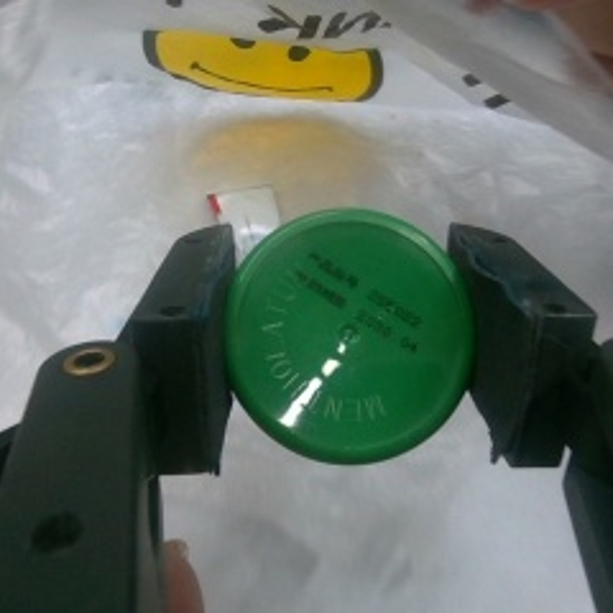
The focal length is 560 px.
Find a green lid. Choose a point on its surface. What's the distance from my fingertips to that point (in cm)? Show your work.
Where the fingertips would meet: pixel (336, 283), depth ≈ 10.8 cm
Green lid: pixel (346, 312), depth ≈ 8.3 cm
Forward = object depth - fingertip depth = 8.3 - 10.8 = -2.5 cm
Right of the fingertips ≈ 0.0 cm
Down from the fingertips ≈ 0.5 cm
Total distance = √(forward² + right² + down²) = √((-2.5)² + 0.0² + 0.5²) = 2.5 cm
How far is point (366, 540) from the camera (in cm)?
17.9
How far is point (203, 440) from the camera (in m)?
0.077
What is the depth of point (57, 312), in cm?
23.2
